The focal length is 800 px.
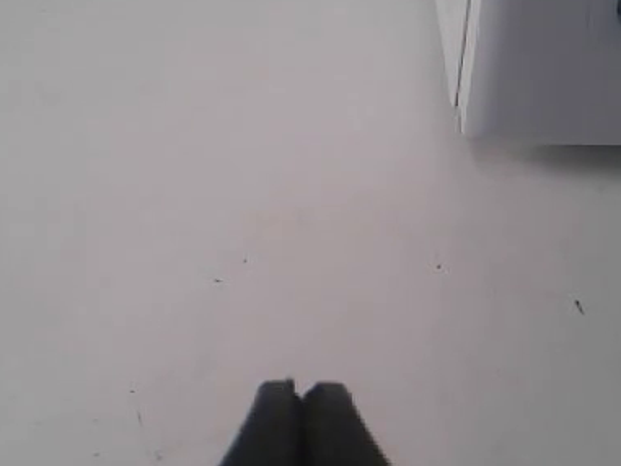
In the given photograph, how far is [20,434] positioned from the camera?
275 mm

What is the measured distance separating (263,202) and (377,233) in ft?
0.182

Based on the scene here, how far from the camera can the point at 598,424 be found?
0.904 ft

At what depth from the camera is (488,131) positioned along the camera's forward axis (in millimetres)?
363

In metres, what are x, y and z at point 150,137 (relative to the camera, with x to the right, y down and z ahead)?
(-0.081, -0.049, 0.406)

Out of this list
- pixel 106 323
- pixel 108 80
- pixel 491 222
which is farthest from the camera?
pixel 108 80

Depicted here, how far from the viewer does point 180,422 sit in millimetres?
278

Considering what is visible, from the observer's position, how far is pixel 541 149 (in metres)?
0.394

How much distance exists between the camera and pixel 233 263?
0.337 meters

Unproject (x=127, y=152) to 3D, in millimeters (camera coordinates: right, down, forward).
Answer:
(-91, -40, 397)

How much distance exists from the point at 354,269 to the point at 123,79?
197 millimetres

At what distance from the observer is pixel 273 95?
43.3 cm

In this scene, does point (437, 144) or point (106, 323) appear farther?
point (437, 144)

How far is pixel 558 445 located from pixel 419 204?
0.130 metres

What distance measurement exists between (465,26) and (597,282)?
0.412ft

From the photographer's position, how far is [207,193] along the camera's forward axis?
37.2cm

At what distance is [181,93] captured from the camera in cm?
43.6

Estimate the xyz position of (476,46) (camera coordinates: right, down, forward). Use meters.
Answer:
(0.069, -0.078, 0.338)

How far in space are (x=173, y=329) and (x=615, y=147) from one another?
0.758 feet

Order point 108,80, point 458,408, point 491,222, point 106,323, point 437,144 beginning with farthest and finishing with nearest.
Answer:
point 108,80
point 437,144
point 491,222
point 106,323
point 458,408

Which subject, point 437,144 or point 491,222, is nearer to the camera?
point 491,222

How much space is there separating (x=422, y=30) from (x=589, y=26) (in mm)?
168

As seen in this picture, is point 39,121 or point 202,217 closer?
point 202,217
